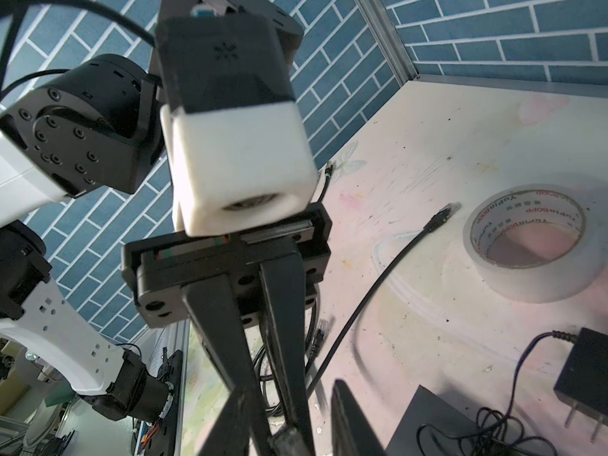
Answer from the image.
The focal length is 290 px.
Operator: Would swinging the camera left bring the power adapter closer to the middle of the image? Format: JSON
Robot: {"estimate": "no"}
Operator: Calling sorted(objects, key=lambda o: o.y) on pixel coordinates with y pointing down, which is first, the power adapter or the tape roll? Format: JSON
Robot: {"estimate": "the tape roll"}
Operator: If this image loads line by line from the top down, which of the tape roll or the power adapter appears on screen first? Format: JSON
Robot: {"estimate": "the tape roll"}
